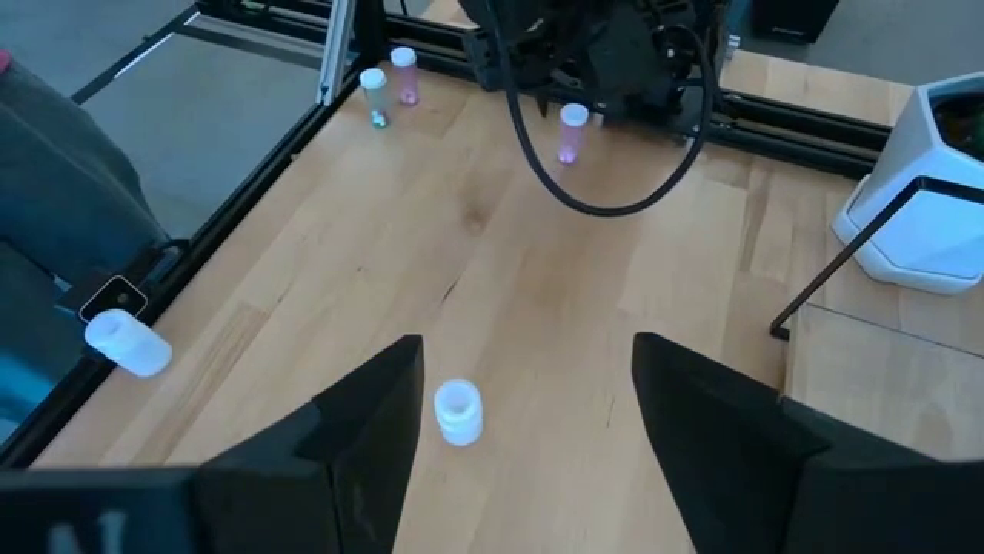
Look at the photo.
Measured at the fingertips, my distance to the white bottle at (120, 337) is 39.5 cm.
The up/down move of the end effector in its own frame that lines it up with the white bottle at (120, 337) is 12.3 cm down.
